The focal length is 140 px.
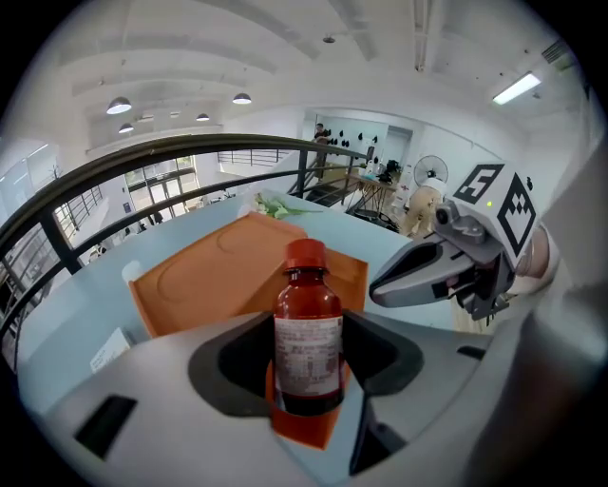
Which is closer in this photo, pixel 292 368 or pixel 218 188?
pixel 292 368

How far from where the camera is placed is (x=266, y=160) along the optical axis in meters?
4.626

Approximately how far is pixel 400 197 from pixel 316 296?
439.8 cm

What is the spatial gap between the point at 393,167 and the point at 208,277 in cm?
624.3

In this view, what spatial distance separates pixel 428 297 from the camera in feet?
0.335

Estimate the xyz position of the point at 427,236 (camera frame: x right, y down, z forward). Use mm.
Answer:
(157, -10, 148)

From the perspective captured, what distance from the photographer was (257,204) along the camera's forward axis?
37.7cm

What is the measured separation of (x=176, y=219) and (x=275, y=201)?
0.348 m

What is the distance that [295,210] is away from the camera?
0.473 meters

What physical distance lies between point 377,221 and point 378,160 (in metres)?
3.703

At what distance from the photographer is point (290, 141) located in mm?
803

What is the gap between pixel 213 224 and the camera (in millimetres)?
380

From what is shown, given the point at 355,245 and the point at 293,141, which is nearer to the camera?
the point at 355,245

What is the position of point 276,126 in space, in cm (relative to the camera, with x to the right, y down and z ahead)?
(-88.5, -385.3, 391.5)

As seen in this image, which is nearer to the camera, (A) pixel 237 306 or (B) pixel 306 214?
(A) pixel 237 306

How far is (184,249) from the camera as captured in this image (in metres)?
0.179

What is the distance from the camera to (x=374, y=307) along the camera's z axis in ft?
0.725

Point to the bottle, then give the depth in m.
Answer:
(309, 323), 0.068 m
